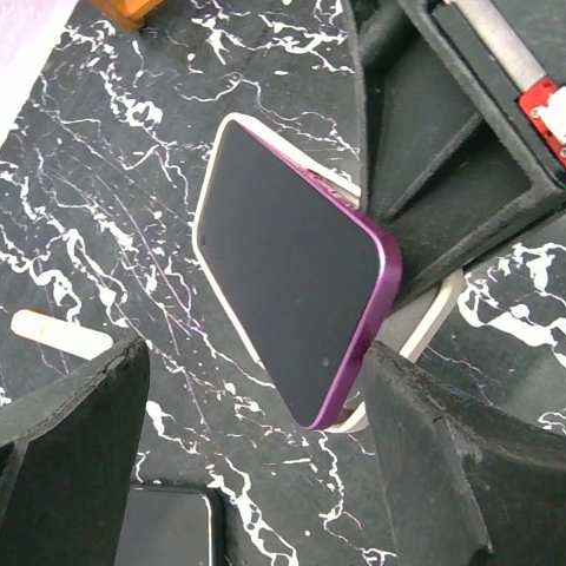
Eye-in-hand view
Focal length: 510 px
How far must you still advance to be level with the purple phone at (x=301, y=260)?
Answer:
About 0.036 m, forward only.
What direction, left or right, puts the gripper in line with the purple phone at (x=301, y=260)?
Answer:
Pretty sure it's right.
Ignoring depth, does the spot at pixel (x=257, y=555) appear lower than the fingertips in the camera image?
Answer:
Yes.
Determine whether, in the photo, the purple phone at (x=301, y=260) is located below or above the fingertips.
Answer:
In the photo, the purple phone at (x=301, y=260) is above the fingertips.
